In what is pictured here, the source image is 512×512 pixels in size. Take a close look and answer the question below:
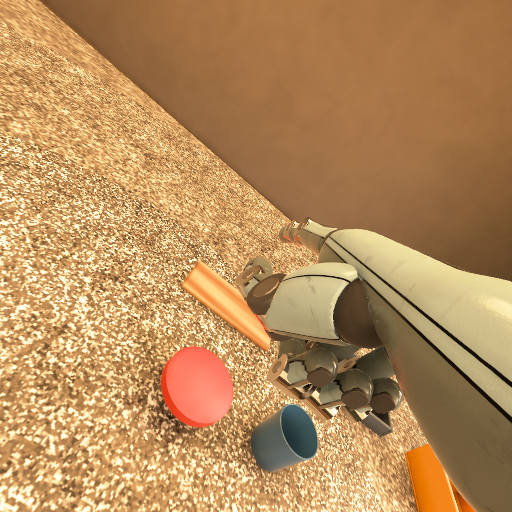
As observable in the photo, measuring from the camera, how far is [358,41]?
9.816 feet

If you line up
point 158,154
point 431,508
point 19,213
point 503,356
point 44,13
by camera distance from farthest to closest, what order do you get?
point 44,13, point 158,154, point 431,508, point 19,213, point 503,356

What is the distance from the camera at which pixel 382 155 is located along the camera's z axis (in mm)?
3412

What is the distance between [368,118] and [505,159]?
1.460 m

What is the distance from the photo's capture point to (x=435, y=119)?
316.4 cm

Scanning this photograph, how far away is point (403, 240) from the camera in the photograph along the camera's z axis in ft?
12.482

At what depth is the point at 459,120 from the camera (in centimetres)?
312.8

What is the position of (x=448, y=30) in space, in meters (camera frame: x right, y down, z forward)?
(1.749, -2.048, 2.829)

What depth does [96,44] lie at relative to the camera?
3451mm

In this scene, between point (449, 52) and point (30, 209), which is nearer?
point (30, 209)

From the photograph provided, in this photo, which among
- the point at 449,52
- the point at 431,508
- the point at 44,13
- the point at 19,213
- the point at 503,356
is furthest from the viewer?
the point at 449,52

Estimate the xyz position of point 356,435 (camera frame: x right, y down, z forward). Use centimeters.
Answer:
(21.0, 37.5, 65.0)

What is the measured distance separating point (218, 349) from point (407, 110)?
3488 millimetres

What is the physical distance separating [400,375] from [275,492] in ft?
1.618

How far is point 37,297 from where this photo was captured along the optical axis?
0.414 meters

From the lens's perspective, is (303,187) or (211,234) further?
(303,187)

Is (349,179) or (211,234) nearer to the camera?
(211,234)

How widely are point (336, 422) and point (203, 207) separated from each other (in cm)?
60.8

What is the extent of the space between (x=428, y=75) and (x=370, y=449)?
3.495m

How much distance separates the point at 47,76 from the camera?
78.0 centimetres

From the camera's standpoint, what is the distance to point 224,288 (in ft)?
2.181

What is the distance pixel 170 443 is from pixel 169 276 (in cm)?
28.8

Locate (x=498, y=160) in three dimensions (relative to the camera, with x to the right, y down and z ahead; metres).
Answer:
(2.510, -0.988, 3.223)
